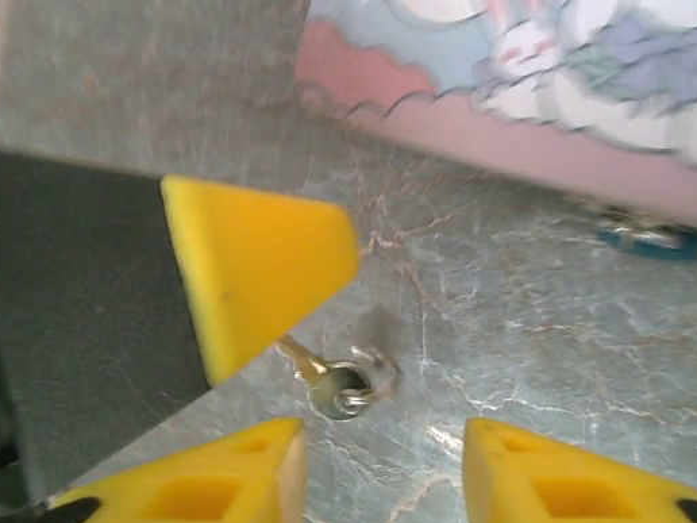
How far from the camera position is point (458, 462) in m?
0.192

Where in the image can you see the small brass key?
(332,385)

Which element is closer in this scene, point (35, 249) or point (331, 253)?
point (35, 249)

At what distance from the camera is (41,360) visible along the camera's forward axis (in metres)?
0.085

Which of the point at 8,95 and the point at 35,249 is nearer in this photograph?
the point at 35,249

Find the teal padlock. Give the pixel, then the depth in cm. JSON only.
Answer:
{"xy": [649, 235], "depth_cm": 15.1}

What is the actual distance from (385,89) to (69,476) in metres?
0.097

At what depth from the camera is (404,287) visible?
0.679 ft

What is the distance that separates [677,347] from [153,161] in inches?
11.28

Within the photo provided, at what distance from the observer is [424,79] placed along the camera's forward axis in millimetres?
115

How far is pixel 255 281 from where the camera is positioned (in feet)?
0.303

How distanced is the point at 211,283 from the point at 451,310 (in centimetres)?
12.4

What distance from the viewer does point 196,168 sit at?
29.3cm

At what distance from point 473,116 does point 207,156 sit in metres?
0.209

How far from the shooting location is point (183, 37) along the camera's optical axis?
0.996ft

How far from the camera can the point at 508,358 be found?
180 millimetres

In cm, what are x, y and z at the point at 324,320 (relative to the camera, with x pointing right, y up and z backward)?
(-1.0, -2.6, -23.4)

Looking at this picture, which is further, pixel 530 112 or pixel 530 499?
pixel 530 112

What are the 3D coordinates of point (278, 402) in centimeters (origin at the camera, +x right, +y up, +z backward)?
(-3.2, -6.5, -25.1)
